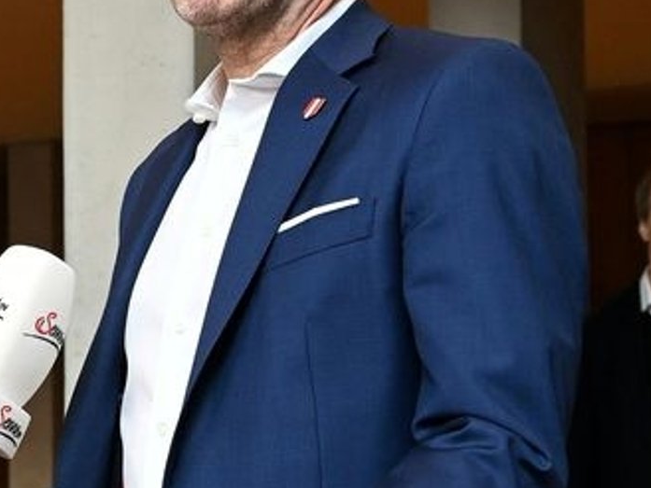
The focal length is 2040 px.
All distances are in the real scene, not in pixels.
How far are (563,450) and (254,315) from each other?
26 cm

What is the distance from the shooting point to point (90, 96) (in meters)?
3.40

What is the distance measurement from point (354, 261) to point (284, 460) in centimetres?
16

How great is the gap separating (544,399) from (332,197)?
24cm

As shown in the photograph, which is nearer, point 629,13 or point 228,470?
point 228,470

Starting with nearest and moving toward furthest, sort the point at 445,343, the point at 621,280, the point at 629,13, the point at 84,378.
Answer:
the point at 445,343 → the point at 84,378 → the point at 629,13 → the point at 621,280

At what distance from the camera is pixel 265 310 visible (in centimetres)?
155

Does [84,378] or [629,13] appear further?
[629,13]

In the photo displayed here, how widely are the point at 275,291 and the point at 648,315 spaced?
9.16 feet

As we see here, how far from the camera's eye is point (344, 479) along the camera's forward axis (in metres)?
1.50

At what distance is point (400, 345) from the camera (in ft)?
4.96

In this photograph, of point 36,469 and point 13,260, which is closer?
point 13,260

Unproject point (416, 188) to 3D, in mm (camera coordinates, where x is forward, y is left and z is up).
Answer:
(1517, -67, 41)

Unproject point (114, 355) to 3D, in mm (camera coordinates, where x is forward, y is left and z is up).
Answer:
(1714, 178, -94)

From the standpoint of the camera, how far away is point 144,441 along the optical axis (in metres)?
1.65

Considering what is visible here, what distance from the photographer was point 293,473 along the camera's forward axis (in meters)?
1.51

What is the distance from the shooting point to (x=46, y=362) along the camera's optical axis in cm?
172

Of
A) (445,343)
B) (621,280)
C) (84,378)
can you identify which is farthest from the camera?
(621,280)

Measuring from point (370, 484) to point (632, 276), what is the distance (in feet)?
31.1

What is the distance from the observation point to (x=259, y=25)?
1.71 m

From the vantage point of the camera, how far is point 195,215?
5.59 ft

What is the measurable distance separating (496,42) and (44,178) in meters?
10.7

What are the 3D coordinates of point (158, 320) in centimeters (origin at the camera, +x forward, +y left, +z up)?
(167, 14, -6)
